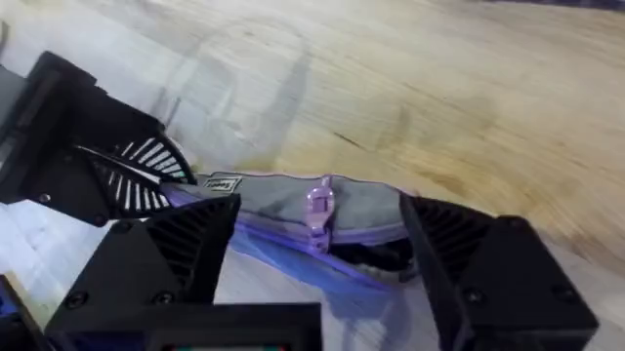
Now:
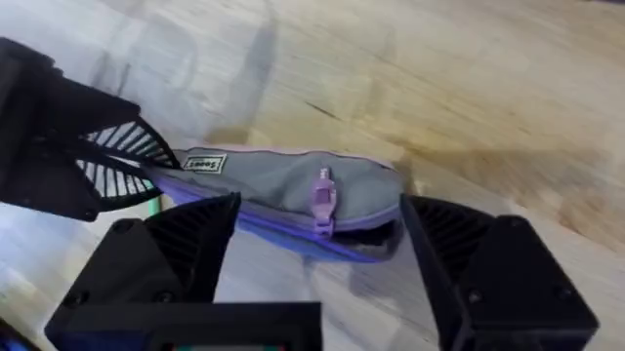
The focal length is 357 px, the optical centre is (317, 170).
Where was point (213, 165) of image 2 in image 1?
[227, 185]
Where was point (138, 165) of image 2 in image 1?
[156, 180]
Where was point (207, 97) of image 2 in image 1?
[241, 127]
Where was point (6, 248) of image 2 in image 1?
[57, 262]
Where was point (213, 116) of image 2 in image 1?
[244, 145]
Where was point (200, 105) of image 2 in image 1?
[234, 134]
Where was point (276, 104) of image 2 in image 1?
[303, 134]
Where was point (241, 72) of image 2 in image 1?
[274, 103]
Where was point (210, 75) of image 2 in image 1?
[246, 106]
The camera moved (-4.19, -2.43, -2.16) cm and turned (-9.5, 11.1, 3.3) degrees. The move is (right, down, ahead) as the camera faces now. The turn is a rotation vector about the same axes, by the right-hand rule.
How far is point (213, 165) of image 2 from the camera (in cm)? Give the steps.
In image 1: (227, 185)
Lens distortion: small
With the camera's turn undone = (227, 185) rotated by (9.5, -11.1, -3.3) degrees = (147, 132)
Disparity in x = 147 - 213 = -66 px
Pixels from centre = 147 - 317 = -170 px
Depth = (focal length * move right - pixels from centre * move ahead) / disparity = (357 * (-4.19) - (-170) * (-2.16)) / (-66) = (-1495.83 - 367.2) / (-66) = -1863.03 / (-66) = 28.2 cm
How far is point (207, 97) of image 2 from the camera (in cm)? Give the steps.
In image 1: (241, 127)
Lens distortion: small
With the camera's turn undone = (241, 127) rotated by (9.5, -11.1, -3.3) degrees = (156, 67)
Disparity in x = 156 - 207 = -51 px
Pixels from centre = 156 - 317 = -161 px
Depth = (focal length * move right - pixels from centre * move ahead) / disparity = (357 * (-4.19) - (-161) * (-2.16)) / (-51) = (-1495.83 - 347.76) / (-51) = -1843.59 / (-51) = 36.1 cm
